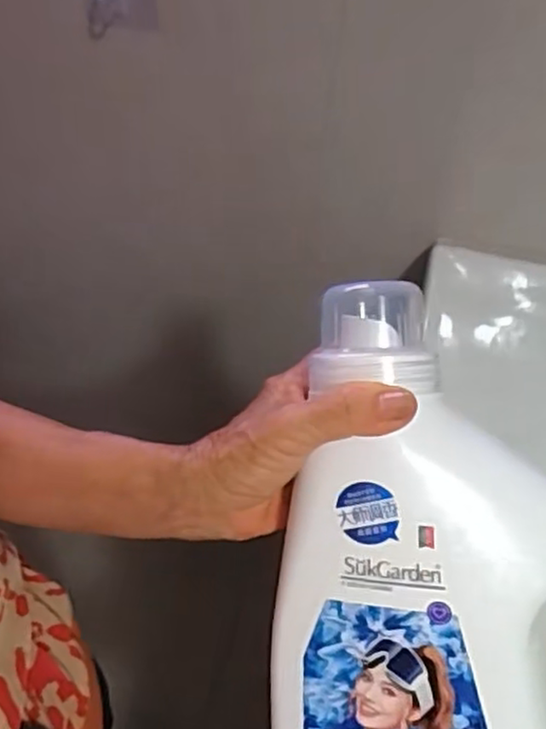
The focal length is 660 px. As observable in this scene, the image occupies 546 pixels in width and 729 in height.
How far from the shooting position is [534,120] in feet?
1.92

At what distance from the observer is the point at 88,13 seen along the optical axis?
534 millimetres

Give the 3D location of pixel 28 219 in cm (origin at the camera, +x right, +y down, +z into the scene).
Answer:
(-28.5, -16.8, 72.3)

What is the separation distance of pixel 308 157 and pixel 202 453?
15.54 inches

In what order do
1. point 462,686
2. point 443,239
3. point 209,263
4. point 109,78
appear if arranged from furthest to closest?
point 209,263, point 443,239, point 109,78, point 462,686

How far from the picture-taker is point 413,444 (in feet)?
1.03

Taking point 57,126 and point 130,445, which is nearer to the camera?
point 130,445

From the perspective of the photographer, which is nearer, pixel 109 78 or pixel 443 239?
pixel 109 78

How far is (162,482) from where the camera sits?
328 millimetres

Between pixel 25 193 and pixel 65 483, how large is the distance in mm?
475

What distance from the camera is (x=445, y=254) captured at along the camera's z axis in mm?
641

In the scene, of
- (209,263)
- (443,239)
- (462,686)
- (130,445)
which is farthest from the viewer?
(209,263)

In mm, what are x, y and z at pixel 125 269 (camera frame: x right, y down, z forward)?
(-178, -113, 761)

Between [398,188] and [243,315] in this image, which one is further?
[243,315]

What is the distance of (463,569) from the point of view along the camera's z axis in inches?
11.97

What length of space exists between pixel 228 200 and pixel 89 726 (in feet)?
1.59

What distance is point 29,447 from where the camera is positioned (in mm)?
343

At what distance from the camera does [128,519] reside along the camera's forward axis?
339 millimetres

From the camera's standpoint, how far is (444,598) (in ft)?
0.99

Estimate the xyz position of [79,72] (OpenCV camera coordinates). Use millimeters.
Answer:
(-185, -277, 597)

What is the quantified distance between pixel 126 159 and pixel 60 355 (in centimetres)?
29.4

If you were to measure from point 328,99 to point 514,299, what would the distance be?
238 millimetres

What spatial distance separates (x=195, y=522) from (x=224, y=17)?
407mm
